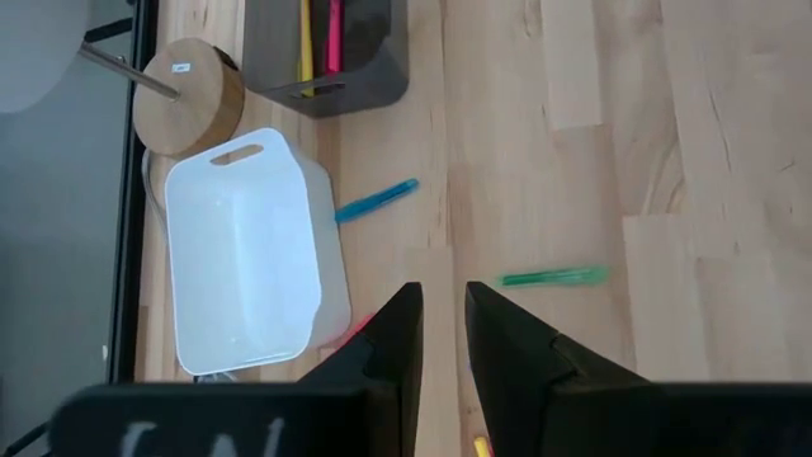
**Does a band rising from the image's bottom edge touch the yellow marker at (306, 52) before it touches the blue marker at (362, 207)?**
no

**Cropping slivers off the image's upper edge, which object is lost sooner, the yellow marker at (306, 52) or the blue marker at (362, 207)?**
the yellow marker

